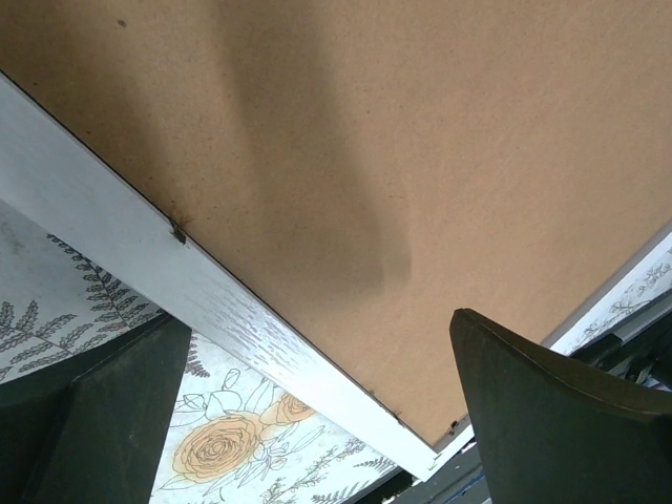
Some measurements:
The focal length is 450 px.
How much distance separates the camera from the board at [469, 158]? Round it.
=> 16 centimetres
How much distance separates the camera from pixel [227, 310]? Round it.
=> 14 centimetres
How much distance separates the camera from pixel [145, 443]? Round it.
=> 11 centimetres
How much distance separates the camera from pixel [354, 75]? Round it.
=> 13 centimetres
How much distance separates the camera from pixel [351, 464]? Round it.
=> 26 centimetres
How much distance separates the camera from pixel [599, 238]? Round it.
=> 24 centimetres
